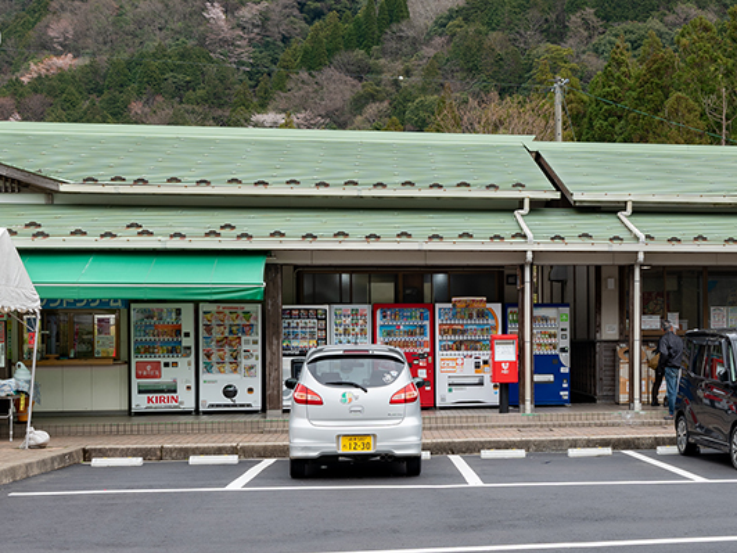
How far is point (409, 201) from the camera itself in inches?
827

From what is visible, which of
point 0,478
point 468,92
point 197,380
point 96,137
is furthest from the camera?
point 468,92

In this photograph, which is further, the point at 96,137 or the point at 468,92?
the point at 468,92

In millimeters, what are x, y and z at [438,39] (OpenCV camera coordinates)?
(3801, -12516, 63958)

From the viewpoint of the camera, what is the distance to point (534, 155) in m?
23.6

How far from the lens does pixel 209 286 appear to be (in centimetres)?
1778

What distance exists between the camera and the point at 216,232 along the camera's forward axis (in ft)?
62.4

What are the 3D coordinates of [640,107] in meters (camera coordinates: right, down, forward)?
(10.53, -6.61, 45.65)

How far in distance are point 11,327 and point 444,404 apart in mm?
6853

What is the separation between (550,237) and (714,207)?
3950 mm

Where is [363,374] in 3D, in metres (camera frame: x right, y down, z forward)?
(-0.02, 1.10, 13.71)

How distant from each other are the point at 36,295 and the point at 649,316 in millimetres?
9744

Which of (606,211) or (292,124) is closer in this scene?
(606,211)

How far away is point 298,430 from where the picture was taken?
44.6 feet

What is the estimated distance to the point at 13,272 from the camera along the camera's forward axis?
16.9 m

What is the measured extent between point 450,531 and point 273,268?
10.2 metres

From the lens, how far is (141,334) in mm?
19899

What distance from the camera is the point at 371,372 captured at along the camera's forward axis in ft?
45.1

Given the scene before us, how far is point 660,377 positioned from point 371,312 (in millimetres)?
4919

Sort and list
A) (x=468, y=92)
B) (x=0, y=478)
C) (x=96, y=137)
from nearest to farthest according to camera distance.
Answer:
(x=0, y=478) → (x=96, y=137) → (x=468, y=92)

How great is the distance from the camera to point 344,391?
44.5 ft

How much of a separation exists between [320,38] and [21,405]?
159ft

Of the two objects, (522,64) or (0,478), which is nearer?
(0,478)
